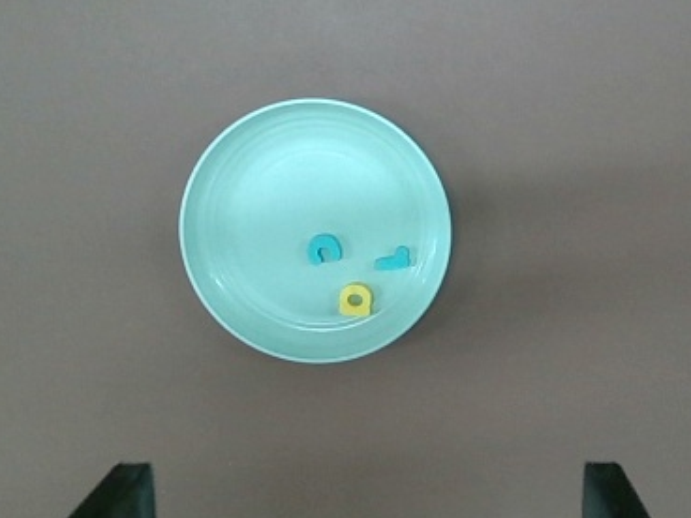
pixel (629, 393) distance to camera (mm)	578
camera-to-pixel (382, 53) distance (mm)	524
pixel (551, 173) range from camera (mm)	537
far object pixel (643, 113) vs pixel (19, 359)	pixel (19, 359)
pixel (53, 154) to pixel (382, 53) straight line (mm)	257
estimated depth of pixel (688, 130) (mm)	521
